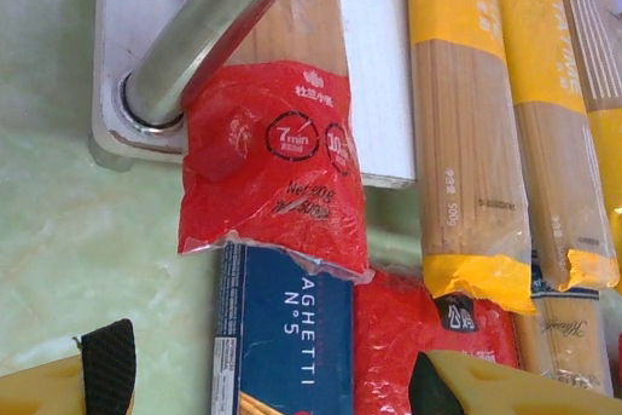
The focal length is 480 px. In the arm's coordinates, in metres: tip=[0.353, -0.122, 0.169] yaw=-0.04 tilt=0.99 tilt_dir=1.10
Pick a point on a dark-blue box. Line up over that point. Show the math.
Dark-blue box: at (289, 376)
Where the gripper would land: (97, 353)
Offset right in the picture ≈ 0.084 m
Offset up in the picture ≈ -0.009 m
Picture right, in the arm's axes = (cos(yaw), sin(yaw)) = (cos(-0.04), sin(-0.04)) = (0.999, -0.040)
Picture up, in the arm's axes = (-sin(yaw), cos(yaw)) = (0.040, 0.999)
Move = offset right × picture right + offset up × picture up = 0.084 × (0.999, -0.040) + (-0.009) × (0.040, 0.999) = (0.084, -0.012) m
Target = tip + move = (0.353, -0.122) + (0.084, -0.012) = (0.437, -0.134) m
Length of the move = √(0.084² + (-0.012)²) = 0.085 m
Lined up before the move (within 0.02 m)? 0.085 ≥ 0.02, so no
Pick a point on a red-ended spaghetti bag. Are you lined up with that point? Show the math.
Red-ended spaghetti bag: at (277, 148)
Where the gripper would land: (97, 353)
Offset right in the picture ≈ 0.030 m
Offset up in the picture ≈ 0.070 m
Picture right, in the arm's axes = (cos(yaw), sin(yaw)) = (cos(-0.04), sin(-0.04)) = (0.999, -0.040)
Picture up, in the arm's axes = (-sin(yaw), cos(yaw)) = (0.040, 0.999)
Move = offset right × picture right + offset up × picture up = 0.030 × (0.999, -0.040) + 0.070 × (0.040, 0.999) = (0.033, 0.069) m
Target = tip + move = (0.353, -0.122) + (0.033, 0.069) = (0.386, -0.053) m
Length of the move = √(0.033² + 0.069²) = 0.076 m
Lined up (within 0.02 m)? 0.076 ≥ 0.02, so no
